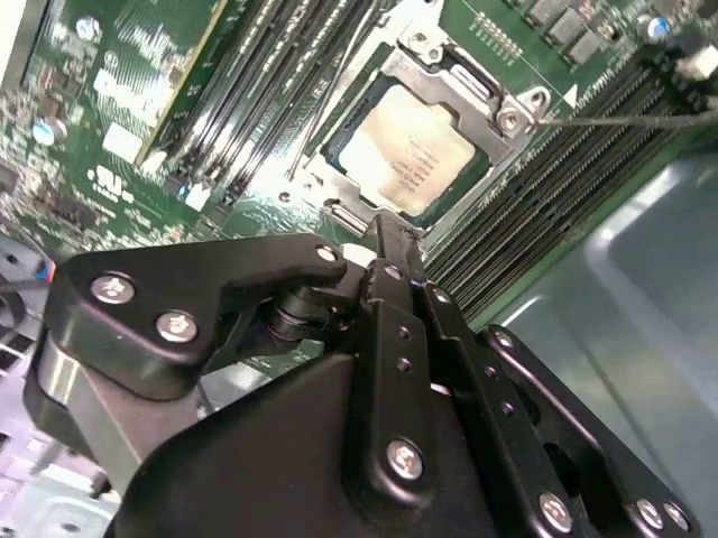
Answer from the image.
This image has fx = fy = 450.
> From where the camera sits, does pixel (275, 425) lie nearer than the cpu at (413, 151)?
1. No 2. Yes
2
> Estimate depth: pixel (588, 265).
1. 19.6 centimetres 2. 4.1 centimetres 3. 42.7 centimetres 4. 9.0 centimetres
1
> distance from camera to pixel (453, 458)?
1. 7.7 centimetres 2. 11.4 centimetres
1
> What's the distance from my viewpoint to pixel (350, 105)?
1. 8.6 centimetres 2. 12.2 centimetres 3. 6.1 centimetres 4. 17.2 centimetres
4
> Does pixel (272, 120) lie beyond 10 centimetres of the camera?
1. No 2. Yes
2
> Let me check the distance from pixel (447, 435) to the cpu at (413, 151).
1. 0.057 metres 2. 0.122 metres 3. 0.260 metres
2
